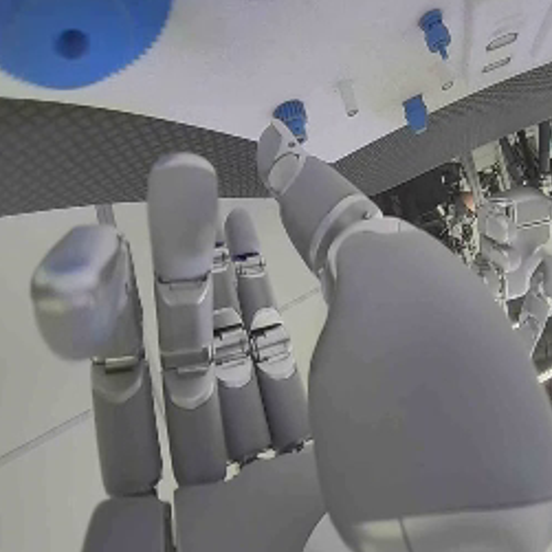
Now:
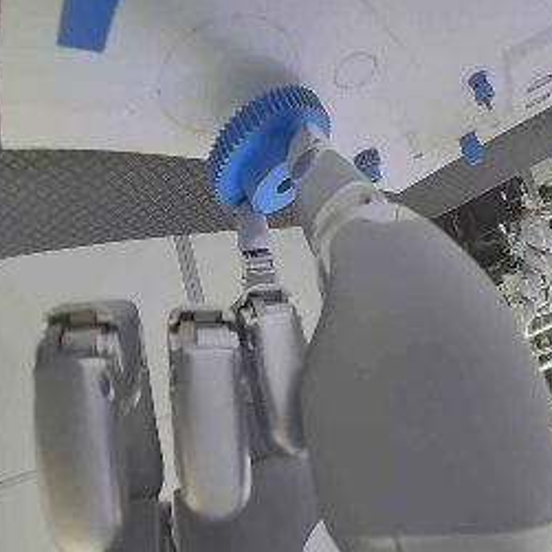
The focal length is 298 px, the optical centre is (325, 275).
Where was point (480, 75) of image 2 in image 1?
[435, 14]
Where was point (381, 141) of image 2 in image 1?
[306, 90]
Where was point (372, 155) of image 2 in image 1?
[296, 107]
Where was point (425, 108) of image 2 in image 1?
[363, 50]
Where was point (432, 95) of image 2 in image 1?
[372, 32]
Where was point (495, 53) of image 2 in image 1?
out of view
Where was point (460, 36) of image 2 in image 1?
out of view
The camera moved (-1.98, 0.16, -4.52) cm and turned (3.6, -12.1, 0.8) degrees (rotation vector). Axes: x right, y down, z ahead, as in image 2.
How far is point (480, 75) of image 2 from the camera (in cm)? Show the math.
Match in image 1: (435, 14)
Lens distortion: too large to triangulate
Depth ≈ 17.0 cm
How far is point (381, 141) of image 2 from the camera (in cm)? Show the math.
Match in image 1: (306, 90)
Lens distortion: too large to triangulate
Depth ≈ 22.9 cm
